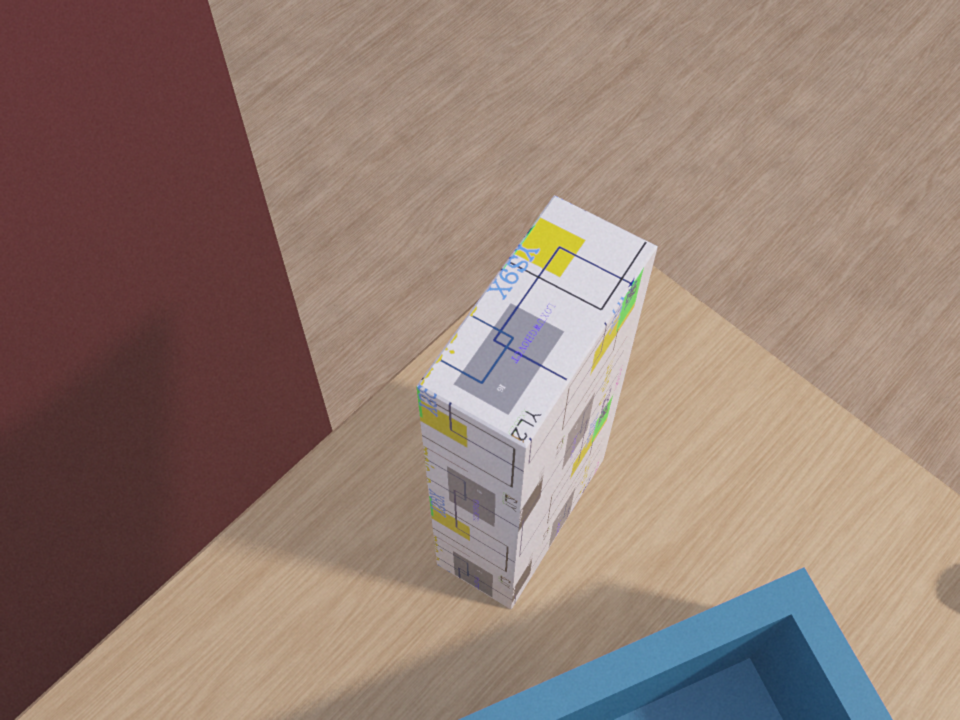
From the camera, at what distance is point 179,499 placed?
124.2 centimetres

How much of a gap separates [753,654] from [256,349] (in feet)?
2.577

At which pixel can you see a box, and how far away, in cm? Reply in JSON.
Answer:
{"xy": [530, 396], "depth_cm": 33.4}

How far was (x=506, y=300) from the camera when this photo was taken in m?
0.350

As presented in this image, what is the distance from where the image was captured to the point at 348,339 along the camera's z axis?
1562 millimetres

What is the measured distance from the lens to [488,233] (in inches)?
64.80

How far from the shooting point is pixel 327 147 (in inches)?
67.75

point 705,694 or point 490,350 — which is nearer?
point 490,350

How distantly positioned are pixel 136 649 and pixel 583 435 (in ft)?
0.720

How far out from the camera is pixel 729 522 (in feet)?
1.660

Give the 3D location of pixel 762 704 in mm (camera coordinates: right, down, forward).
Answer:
(119, 145, 465)

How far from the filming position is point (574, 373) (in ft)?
1.111

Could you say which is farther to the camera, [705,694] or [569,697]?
[705,694]

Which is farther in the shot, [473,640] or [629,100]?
[629,100]

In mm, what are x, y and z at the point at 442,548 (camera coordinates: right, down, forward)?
(-16, 80, 469)

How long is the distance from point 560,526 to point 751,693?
10.7 cm

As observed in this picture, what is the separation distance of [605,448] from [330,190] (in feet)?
4.092

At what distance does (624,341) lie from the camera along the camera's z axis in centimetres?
39.7
